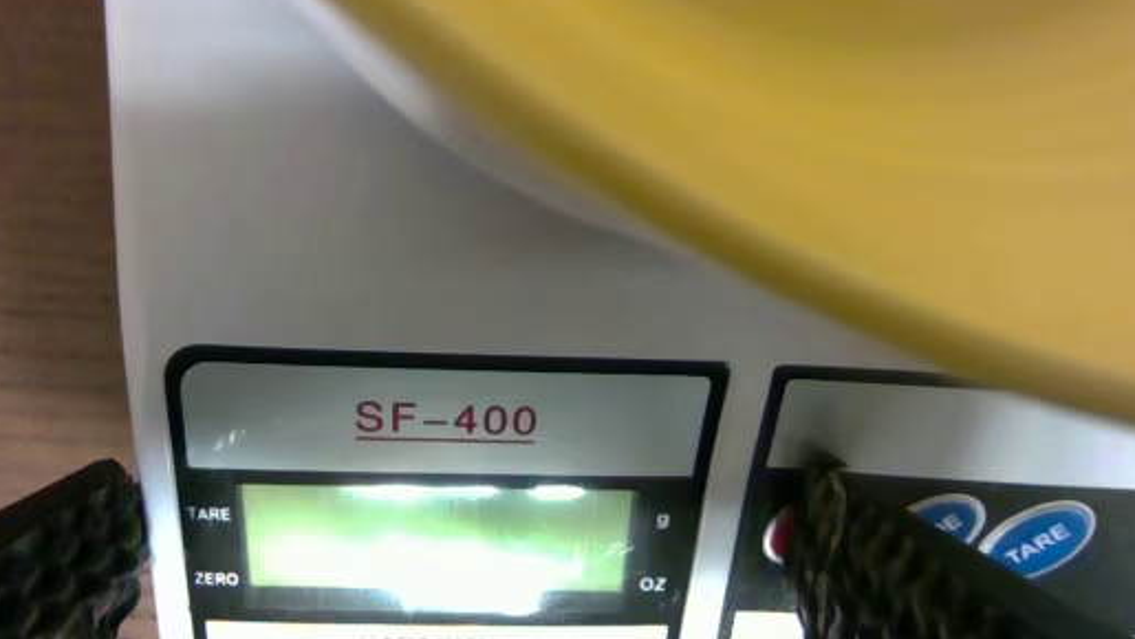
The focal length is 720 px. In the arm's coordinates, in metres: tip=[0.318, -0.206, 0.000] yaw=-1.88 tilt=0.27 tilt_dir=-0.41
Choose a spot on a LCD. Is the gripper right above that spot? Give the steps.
LCD: pixel (468, 547)
Going straight down, the gripper lands at: (474, 516)
Error right in the image ≈ -0.001 m
Error up in the image ≈ -0.003 m
Image right, in the arm's axes = (cos(yaw), sin(yaw)) = (cos(-1.88), sin(-1.88)) = (-0.304, -0.953)
Image up, in the arm's axes = (-sin(yaw), cos(yaw)) = (0.953, -0.304)
Move = error right × image right + error up × image up = -0.001 × (-0.304, -0.953) + (-0.003) × (0.953, -0.304) = (-0.003, 0.002) m
Target = tip + move = (0.318, -0.206) + (-0.003, 0.002) = (0.315, -0.204) m
Distance to move = √((-0.003)² + 0.002²) = 0.004 m
Lined up (within 0.02 m)? 0.004 < 0.02, so yes
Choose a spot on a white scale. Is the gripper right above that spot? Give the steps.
White scale: pixel (455, 384)
Going straight down, the gripper lands at: (474, 516)
Error right in the image ≈ -0.002 m
Error up in the image ≈ 0.020 m
Image right, in the arm's axes = (cos(yaw), sin(yaw)) = (cos(-1.88), sin(-1.88)) = (-0.304, -0.953)
Image up, in the arm's axes = (-sin(yaw), cos(yaw)) = (0.953, -0.304)
Move = error right × image right + error up × image up = -0.002 × (-0.304, -0.953) + 0.020 × (0.953, -0.304) = (0.020, -0.004) m
Target = tip + move = (0.318, -0.206) + (0.020, -0.004) = (0.338, -0.210) m
Distance to move = √(0.020² + (-0.004)²) = 0.02040 m
Lined up (within 0.02 m)? 0.02040 ≥ 0.02, so no
